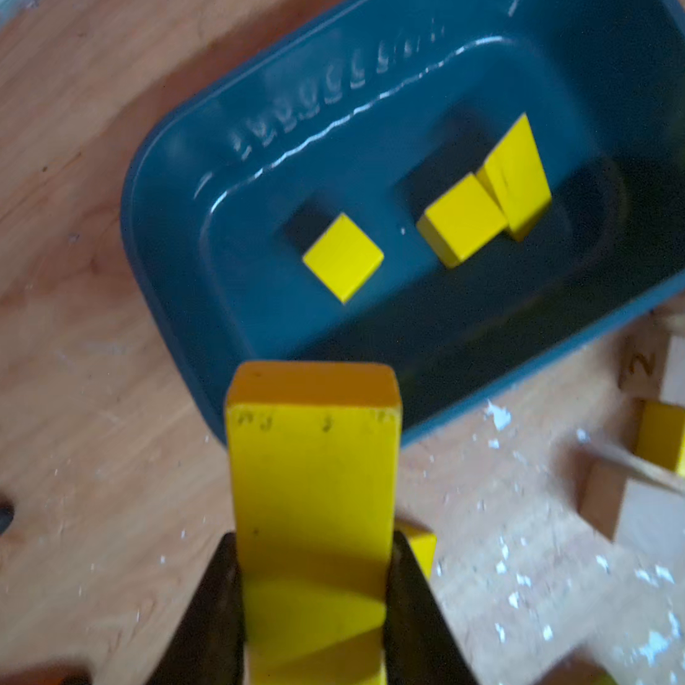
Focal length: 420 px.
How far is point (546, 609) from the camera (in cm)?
22.1
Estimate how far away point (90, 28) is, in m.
0.256
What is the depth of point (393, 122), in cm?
23.5
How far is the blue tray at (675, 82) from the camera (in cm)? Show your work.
True size ~ 16.5 cm
Opposite edges: (332, 10), (534, 373)
Size in pixels = sqrt((534 - 332)**2 + (373 - 10)**2) = 415 px
Distance = focal length * true size / size in pixels = 420 * 16.5 / 415 = 16.7 cm
